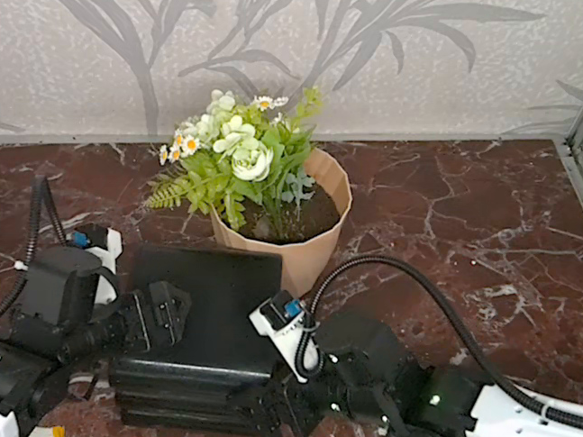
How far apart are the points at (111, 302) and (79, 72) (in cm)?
62.0
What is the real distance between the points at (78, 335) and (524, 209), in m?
0.815
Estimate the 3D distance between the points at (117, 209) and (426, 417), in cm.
67.8
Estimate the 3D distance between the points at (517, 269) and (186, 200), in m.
0.580
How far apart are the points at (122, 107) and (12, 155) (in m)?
0.219
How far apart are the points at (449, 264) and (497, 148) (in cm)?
29.1
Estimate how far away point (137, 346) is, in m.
0.701
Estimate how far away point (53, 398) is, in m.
0.582
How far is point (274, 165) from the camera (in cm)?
79.8
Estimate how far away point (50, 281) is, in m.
0.598
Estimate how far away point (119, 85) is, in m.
1.183
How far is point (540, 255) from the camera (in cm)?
107.1
